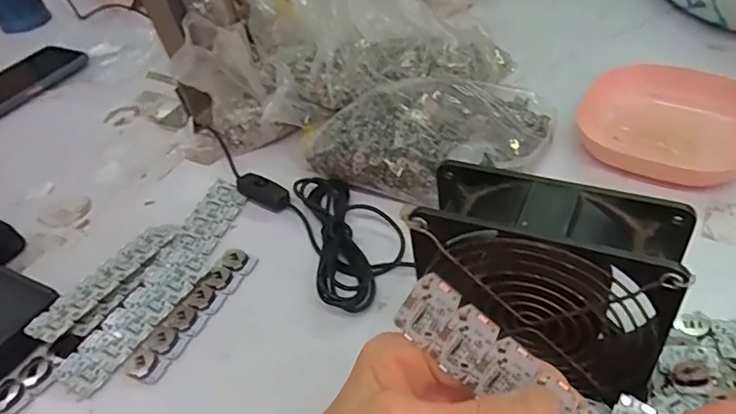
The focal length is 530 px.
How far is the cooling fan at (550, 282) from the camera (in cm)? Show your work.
Opposite edges: (407, 224), (692, 277)
True size ≈ 14.5 cm
Size in pixels = √((692 - 407)² + (277 - 224)²) = 290 px
Distance from the camera = focal length · true size / size in pixels = 530 · 14.5 / 290 = 26.5 cm
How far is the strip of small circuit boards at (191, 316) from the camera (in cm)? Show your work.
Opposite edges: (245, 252), (134, 379)
True size ≈ 11.2 cm
Size in pixels = √((245 - 134)² + (379 - 252)²) = 169 px
Distance from the camera = focal length · true size / size in pixels = 530 · 11.2 / 169 = 35.1 cm
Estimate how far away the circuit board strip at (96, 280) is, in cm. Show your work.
Opposite edges: (35, 339), (167, 225)
True size ≈ 11.8 cm
Size in pixels = √((167 - 35)² + (339 - 225)²) = 174 px
Distance from the camera = focal length · true size / size in pixels = 530 · 11.8 / 174 = 35.9 cm
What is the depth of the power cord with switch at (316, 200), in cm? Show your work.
Opposite edges: (204, 124), (346, 311)
True size ≈ 18.0 cm
Size in pixels = √((346 - 204)² + (311 - 124)²) = 235 px
Distance from the camera = focal length · true size / size in pixels = 530 · 18.0 / 235 = 40.6 cm
